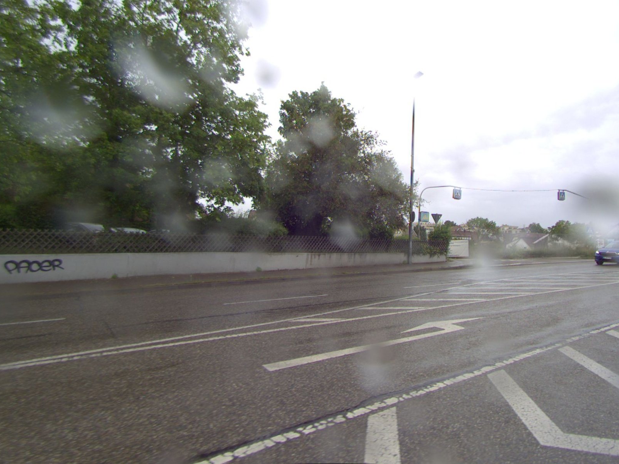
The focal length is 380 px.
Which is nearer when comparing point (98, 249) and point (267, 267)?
point (98, 249)

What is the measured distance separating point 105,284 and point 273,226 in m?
8.75

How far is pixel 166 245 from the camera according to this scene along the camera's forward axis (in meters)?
15.8

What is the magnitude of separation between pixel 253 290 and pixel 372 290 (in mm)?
3353

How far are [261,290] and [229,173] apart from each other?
18.6ft

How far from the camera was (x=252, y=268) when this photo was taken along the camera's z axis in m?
16.0

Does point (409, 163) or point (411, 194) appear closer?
point (411, 194)

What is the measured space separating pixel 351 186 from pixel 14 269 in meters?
15.6

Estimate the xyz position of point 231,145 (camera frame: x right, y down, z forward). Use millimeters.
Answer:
(-3183, -3414, 15929)

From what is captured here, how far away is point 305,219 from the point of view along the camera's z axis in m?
23.6

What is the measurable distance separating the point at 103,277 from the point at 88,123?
15.8ft

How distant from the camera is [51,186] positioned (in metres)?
13.5

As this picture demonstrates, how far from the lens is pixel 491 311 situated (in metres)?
7.78

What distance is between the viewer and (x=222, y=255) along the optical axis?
1549cm

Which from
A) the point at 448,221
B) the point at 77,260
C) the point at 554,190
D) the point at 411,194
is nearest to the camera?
the point at 77,260

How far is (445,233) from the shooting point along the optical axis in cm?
2347

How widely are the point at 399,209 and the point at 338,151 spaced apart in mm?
4468

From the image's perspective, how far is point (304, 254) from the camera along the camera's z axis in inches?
692

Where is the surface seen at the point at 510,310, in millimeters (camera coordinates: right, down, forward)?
(4253, 1598, 7756)

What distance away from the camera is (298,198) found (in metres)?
22.3

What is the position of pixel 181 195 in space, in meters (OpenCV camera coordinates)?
(-5.07, -1.39, 15.58)

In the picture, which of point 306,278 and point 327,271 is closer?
point 306,278

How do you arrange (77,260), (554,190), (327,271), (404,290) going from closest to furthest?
(404,290) < (77,260) < (327,271) < (554,190)
